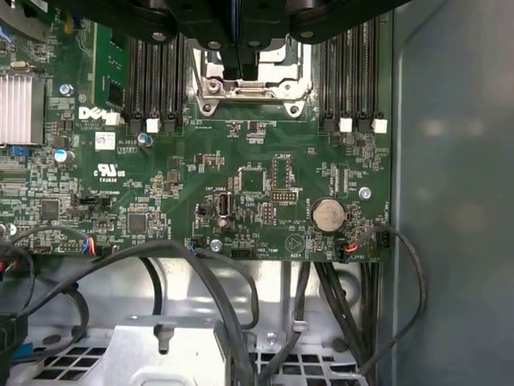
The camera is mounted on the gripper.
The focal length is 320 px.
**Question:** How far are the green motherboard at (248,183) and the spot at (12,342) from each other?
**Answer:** 14.7 cm.

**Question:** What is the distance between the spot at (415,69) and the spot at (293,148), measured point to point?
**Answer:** 8.2 cm.

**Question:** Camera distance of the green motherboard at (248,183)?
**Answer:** 20.5 cm.

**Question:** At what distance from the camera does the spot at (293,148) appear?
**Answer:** 20.4 cm.

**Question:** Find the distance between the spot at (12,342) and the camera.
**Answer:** 15.4 cm.

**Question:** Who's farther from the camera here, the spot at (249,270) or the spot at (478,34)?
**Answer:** The spot at (249,270).

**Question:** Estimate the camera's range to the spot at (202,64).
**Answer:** 20.3 cm.

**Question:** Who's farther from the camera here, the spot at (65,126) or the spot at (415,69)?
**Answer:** The spot at (65,126).

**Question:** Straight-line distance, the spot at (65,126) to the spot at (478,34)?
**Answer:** 22.9 cm.

